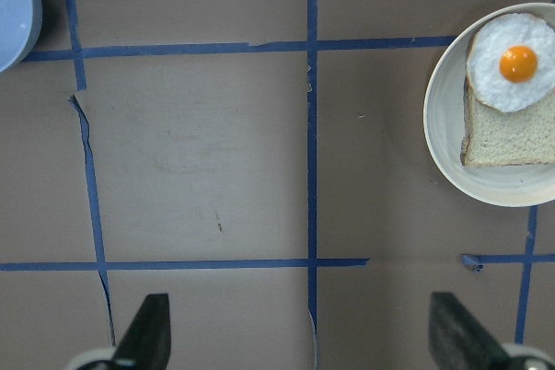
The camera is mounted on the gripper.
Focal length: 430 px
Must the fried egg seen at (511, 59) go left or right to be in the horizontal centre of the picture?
left
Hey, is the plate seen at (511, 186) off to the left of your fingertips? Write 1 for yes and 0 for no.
0
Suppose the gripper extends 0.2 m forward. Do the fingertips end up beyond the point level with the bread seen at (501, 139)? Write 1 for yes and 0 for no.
0
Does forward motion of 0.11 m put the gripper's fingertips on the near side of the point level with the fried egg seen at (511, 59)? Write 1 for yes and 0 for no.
1
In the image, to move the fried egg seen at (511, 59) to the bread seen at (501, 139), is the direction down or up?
down
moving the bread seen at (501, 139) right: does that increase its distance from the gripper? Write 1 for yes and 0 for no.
1
